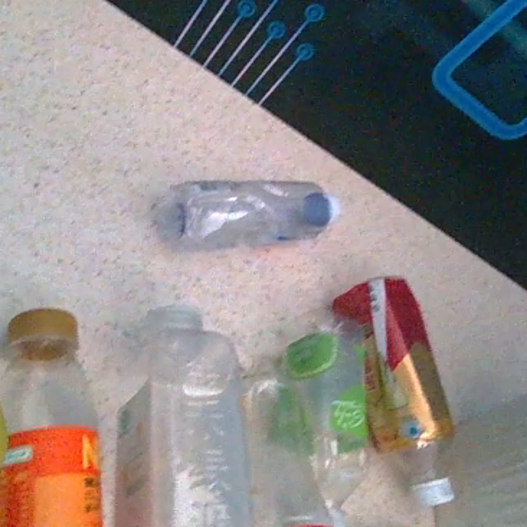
Query: how far forward must the claw go to be level with the orange-label bottle
(A) 98 millimetres
(B) 189 millimetres
Result: A
Query: Left or right: where is the orange-label bottle relative to the jaws?
(A) right
(B) left
Result: B
